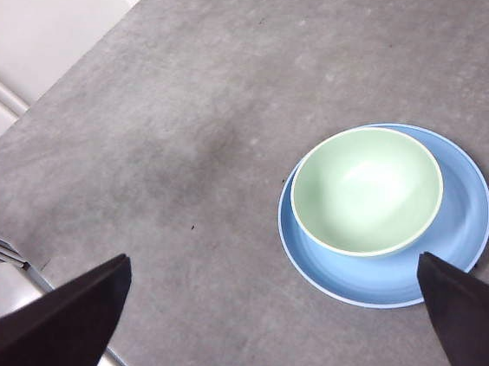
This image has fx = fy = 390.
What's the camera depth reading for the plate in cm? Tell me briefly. Estimated at 36.8 cm.
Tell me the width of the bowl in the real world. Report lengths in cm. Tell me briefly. Probably around 14.0 cm.
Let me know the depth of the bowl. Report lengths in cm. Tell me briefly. The bowl sits about 42.5 cm away.
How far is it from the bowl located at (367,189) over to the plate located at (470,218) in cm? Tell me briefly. 10.3 cm or so.
